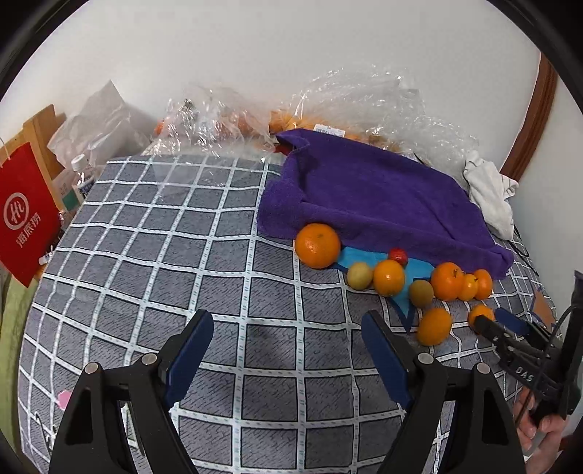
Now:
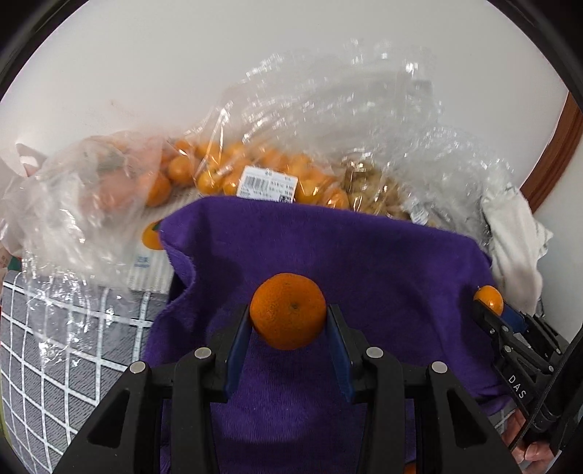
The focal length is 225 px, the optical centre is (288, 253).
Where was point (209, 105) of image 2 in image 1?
[289, 93]
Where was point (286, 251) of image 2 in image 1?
[341, 160]
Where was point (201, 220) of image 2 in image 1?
[300, 136]
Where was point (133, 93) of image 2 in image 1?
[236, 75]
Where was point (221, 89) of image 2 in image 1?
[297, 84]
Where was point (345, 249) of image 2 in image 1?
[372, 165]
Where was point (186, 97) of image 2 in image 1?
[274, 85]
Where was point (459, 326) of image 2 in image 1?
[447, 215]
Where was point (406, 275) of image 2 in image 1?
[407, 184]
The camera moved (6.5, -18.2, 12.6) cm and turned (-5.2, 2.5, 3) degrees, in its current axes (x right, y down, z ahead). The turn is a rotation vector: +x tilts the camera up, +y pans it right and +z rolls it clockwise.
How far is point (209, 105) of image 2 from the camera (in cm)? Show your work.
Match in image 1: (289, 93)
Lens distortion: too large to triangulate
Depth by eye ≈ 22.2 cm
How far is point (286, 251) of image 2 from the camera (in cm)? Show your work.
Match in image 1: (341, 160)
Lens distortion: too large to triangulate
Depth by eye ≈ 19.6 cm
